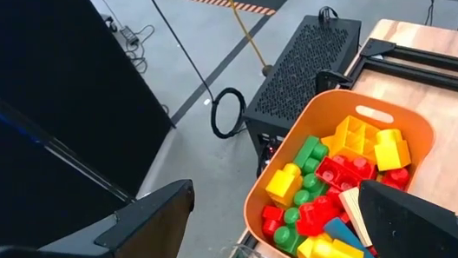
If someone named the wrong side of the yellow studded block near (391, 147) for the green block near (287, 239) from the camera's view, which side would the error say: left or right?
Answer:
Right.
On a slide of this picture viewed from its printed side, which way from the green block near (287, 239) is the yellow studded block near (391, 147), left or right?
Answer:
Right.
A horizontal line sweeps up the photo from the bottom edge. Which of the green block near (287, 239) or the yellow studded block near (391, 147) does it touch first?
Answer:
The green block.
